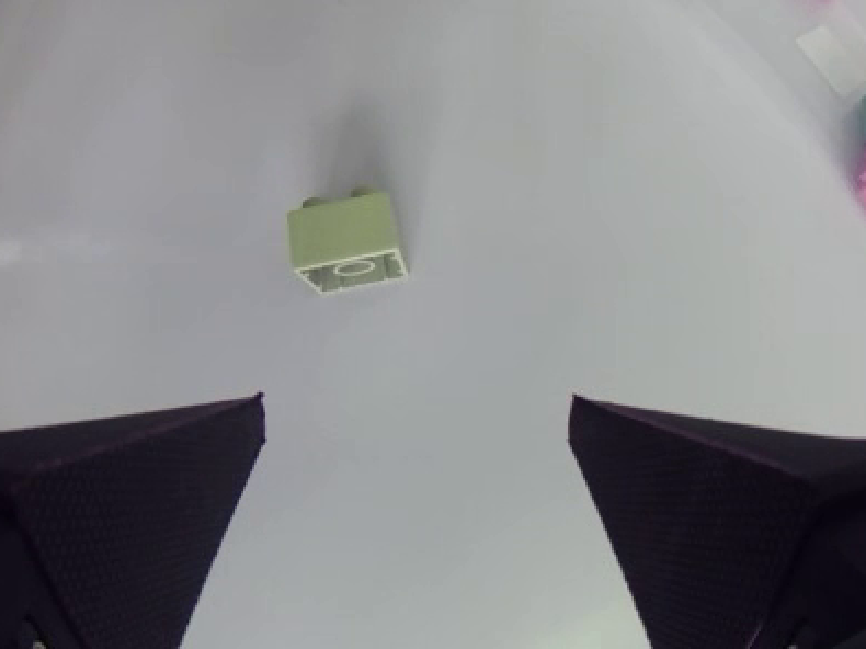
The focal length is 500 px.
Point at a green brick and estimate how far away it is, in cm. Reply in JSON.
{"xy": [345, 244], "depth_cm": 14.4}
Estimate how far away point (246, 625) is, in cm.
14.4
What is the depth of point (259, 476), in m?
0.157
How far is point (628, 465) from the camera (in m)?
0.077
